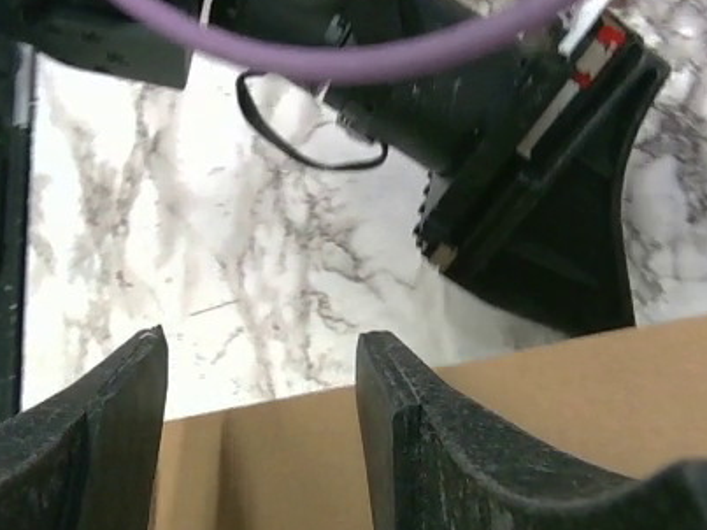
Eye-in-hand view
Query: Is the surface at (x=114, y=518) in excess of 6cm from the lens?
Result: Yes.
Query: How far from the camera would you say the surface at (x=400, y=113) is (centimeters)? Reply in plain English.
Result: Roughly 23.7cm.
Query: Is the surface at (x=211, y=508) less than 6cm out from the lens?
Result: No.
Query: What's nearer the camera in this picture, the surface at (x=6, y=395) or the surface at (x=644, y=248)? Reply in plain English.
Result: Closer: the surface at (x=644, y=248)
Query: Compared with the surface at (x=20, y=448), is the surface at (x=164, y=487) closer to the camera?
Result: No.
Query: Tell me how far it is between the surface at (x=211, y=508) and the surface at (x=164, y=487). I need it in centimeters. Reply in plain English.
Result: It comes to 1.3cm.
Query: In the actual world, the surface at (x=400, y=113) is how far from the surface at (x=644, y=248) (centimeters)? Reply in plain English.
Result: Roughly 14.5cm in a straight line.
Query: Can you estimate how far the surface at (x=114, y=518) is from the surface at (x=6, y=395) (centimeters)? Reply in plain English.
Result: Roughly 36.3cm.
